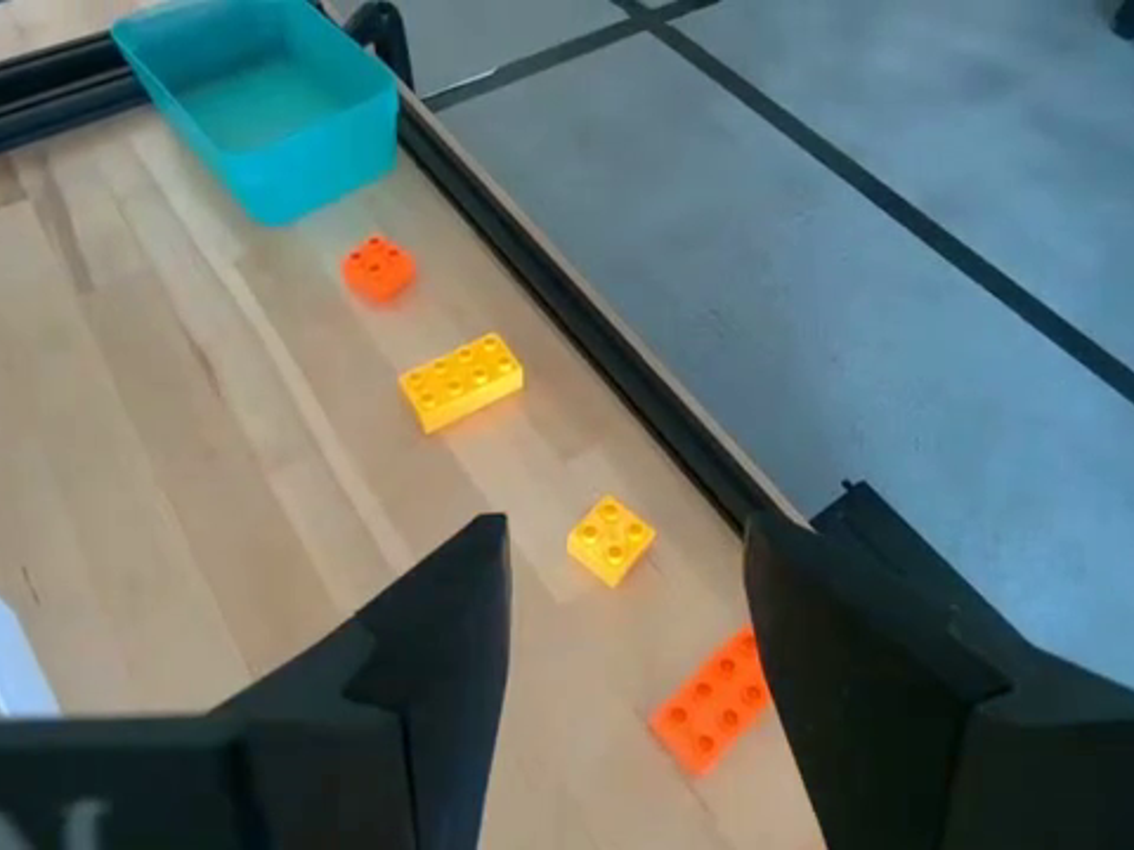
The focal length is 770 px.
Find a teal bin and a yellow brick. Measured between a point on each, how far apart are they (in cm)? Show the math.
Teal bin: at (275, 95), depth: about 59.2 cm
Yellow brick: at (476, 376), depth: about 44.4 cm
Offset across the image: about 28.5 cm
Depth offset = 59.2 - 44.4 = 14.8 cm
Distance = sqrt(offset across the image^2 + depth offset^2) = sqrt(28.5^2 + 14.8^2) = 32.1 cm
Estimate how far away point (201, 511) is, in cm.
41.2
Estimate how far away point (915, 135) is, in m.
1.851
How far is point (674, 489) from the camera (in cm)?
43.2
